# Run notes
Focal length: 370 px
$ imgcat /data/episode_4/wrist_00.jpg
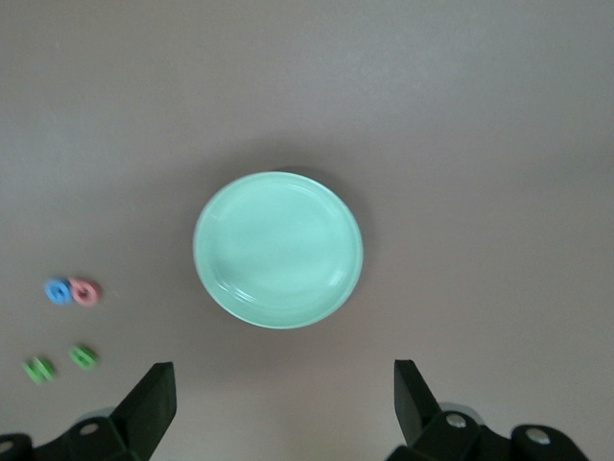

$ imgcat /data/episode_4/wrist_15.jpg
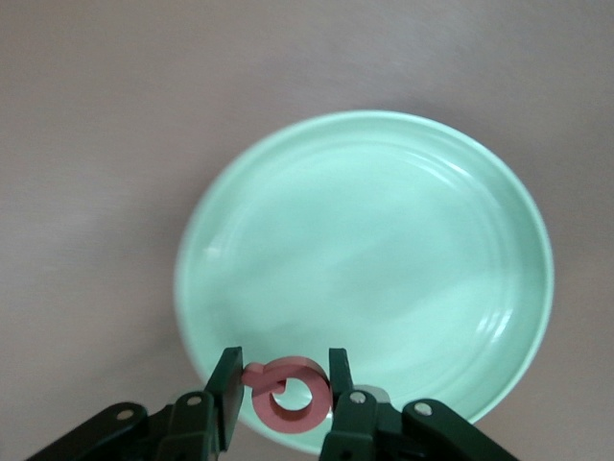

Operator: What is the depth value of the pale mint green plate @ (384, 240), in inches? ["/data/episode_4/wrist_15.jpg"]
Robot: The pale mint green plate @ (384, 240) has a depth from the camera of 8.3 inches.
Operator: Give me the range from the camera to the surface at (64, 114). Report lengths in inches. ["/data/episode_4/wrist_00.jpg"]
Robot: The depth of the surface at (64, 114) is 16.6 inches.
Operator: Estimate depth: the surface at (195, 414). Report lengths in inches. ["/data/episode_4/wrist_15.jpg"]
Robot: The depth of the surface at (195, 414) is 4.3 inches.
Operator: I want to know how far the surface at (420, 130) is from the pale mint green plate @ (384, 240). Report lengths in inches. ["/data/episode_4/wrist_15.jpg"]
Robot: Taking depth into account, the surface at (420, 130) and the pale mint green plate @ (384, 240) are 2.5 inches apart.
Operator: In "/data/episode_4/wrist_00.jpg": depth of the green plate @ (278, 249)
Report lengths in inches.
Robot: Seen from the camera, the green plate @ (278, 249) lies at a depth of 18.2 inches.
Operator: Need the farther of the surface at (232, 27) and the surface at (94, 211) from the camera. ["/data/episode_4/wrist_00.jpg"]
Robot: Seen from the camera, of the surface at (232, 27) and the surface at (94, 211) the further one is the surface at (94, 211).
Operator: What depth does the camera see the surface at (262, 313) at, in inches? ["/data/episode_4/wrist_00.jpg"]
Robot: Relative to the camera, the surface at (262, 313) sits at a depth of 18.7 inches.
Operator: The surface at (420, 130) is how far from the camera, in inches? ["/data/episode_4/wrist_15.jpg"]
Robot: The range from the camera to the surface at (420, 130) is 7.0 inches.
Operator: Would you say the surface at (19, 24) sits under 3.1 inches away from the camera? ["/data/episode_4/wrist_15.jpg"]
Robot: No
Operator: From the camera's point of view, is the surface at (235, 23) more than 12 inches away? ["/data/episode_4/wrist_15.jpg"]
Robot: No
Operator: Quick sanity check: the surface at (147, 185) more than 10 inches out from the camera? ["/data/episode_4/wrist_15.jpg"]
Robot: No
